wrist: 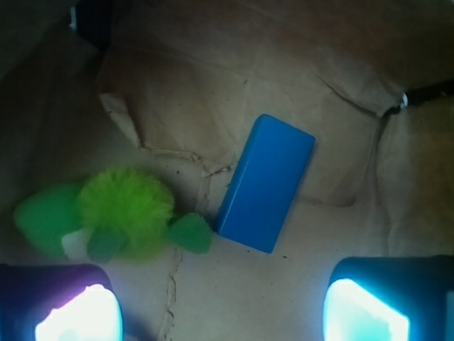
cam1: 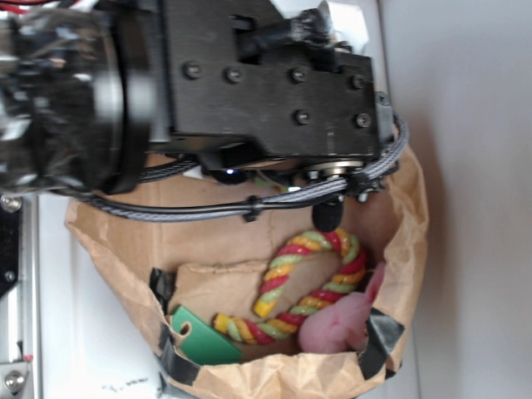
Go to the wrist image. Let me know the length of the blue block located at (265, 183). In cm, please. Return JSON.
{"estimate_cm": 6.1}
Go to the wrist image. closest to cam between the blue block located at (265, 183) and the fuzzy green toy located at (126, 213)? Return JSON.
{"estimate": "fuzzy green toy"}
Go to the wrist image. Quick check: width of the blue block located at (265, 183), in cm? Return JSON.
{"estimate_cm": 3.1}
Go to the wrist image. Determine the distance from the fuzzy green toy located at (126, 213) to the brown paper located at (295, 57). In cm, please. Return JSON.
{"estimate_cm": 11.8}
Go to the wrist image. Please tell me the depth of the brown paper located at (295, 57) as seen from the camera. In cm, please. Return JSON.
{"estimate_cm": 15.1}
